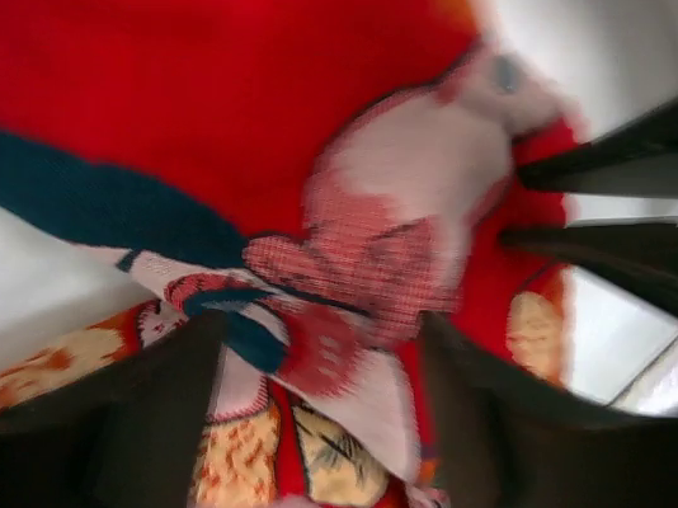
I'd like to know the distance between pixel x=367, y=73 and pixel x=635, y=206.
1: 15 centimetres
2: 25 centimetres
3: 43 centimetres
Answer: 2
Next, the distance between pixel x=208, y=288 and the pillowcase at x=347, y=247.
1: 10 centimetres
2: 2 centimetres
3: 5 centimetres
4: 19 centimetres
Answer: 3
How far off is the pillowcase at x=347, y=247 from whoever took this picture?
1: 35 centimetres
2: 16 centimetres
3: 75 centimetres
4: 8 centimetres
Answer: 2
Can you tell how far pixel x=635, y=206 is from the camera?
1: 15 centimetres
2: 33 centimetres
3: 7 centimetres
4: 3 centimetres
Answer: 2
